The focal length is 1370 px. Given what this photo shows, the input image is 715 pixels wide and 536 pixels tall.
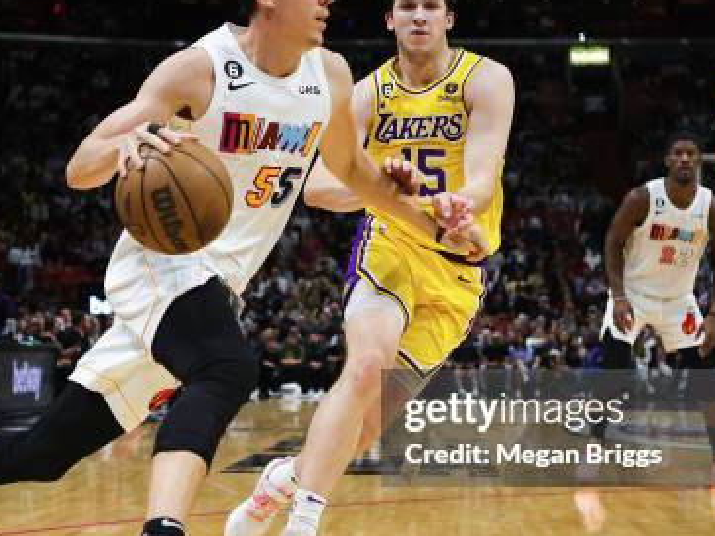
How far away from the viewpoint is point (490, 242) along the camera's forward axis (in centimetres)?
484

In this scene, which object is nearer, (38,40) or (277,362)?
(277,362)

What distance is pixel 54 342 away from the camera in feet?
57.9

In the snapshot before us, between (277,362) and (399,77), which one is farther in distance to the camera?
(277,362)

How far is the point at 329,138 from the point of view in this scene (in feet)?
13.2

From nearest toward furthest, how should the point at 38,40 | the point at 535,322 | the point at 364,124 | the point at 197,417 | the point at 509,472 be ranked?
the point at 197,417 < the point at 364,124 < the point at 509,472 < the point at 535,322 < the point at 38,40

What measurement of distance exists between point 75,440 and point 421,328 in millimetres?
1643

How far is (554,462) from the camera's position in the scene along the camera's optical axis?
10335 millimetres

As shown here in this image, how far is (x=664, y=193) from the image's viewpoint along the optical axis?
8510 mm

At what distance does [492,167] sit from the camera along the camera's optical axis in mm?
4772

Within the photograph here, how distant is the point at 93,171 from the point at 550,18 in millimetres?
34326

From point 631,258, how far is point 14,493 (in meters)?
4.05

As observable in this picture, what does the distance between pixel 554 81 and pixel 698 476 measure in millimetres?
27210

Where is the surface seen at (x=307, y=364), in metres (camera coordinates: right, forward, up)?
(-0.78, 21.15, -1.49)

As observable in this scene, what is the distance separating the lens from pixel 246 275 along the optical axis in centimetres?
384

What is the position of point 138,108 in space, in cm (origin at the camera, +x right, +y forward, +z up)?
(-56, 349, 41)

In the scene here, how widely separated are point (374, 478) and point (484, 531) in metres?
2.45

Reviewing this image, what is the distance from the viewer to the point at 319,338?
2136 centimetres

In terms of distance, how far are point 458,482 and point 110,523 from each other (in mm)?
2962

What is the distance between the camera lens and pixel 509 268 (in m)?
25.9

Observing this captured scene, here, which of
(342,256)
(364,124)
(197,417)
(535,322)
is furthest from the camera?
(342,256)

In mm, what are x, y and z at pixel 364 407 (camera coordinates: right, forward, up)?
(22, 4510, -460)

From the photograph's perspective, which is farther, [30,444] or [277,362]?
[277,362]
